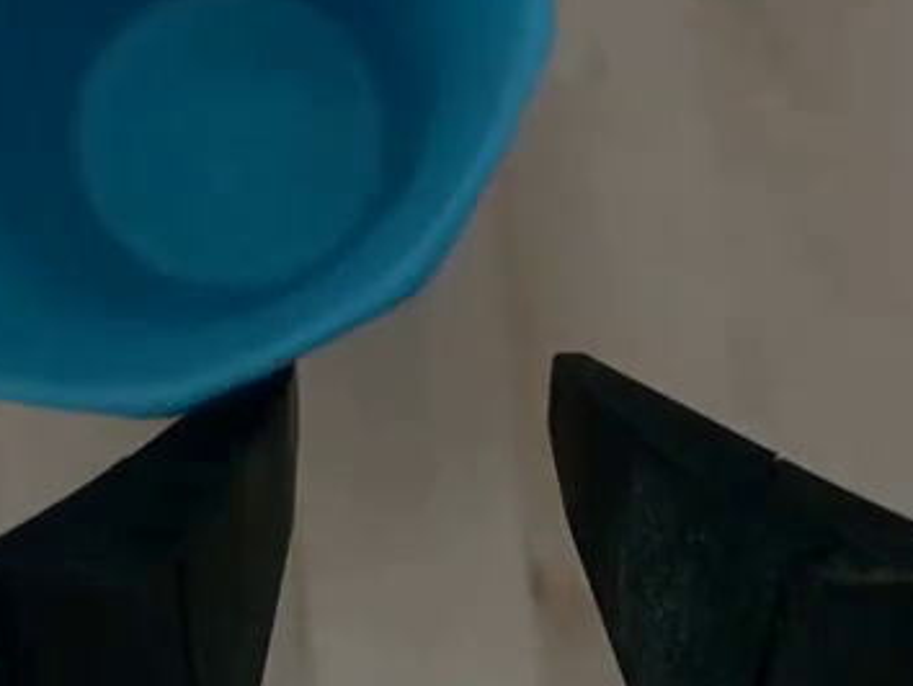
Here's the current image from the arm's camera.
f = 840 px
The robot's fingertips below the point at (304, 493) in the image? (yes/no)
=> No.
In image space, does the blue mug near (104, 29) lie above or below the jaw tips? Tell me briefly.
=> In the picture, the blue mug near (104, 29) is above the jaw tips.
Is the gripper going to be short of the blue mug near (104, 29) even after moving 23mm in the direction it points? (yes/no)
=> yes
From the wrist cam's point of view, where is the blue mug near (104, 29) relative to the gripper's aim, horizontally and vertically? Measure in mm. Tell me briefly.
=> Approximately 55mm to the left and 42mm up.
